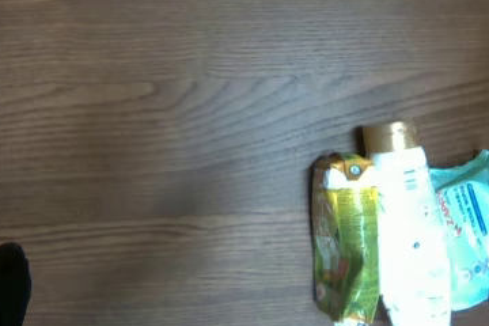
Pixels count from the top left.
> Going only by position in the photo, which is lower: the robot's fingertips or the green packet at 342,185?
The robot's fingertips
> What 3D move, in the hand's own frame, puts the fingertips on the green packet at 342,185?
7.3 cm to the right, 14.0 cm down and 22.8 cm forward
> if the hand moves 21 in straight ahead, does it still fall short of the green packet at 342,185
Nope
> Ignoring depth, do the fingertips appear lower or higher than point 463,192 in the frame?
Lower
